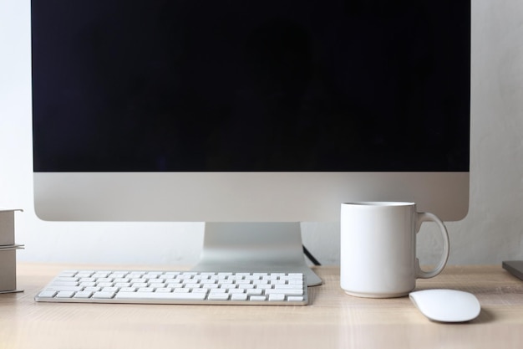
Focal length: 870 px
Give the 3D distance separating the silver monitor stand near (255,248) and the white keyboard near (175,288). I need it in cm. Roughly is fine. 20 centimetres
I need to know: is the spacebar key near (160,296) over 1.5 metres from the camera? No
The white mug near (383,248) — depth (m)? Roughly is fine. 0.94 metres
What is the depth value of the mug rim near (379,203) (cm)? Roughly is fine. 102 centimetres
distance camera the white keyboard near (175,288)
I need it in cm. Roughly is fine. 93 centimetres
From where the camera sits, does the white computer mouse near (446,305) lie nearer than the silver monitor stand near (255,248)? Yes
